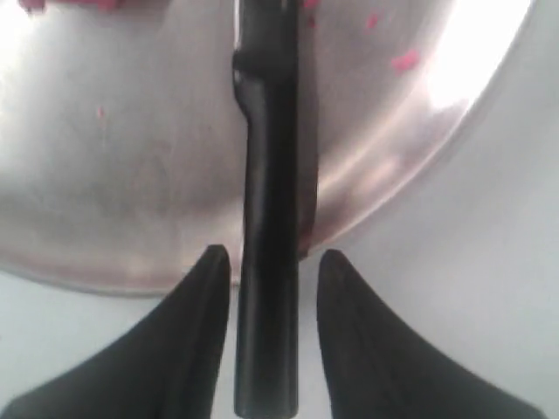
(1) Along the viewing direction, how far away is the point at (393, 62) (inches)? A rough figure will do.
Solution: 6
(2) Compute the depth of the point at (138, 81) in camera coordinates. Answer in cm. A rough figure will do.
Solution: 16
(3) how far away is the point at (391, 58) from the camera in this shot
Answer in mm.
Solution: 161
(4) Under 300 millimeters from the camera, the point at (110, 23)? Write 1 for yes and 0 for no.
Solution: 1
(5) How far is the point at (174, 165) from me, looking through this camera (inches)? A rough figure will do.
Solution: 6
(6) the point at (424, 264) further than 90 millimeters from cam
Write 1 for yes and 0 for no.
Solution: 1
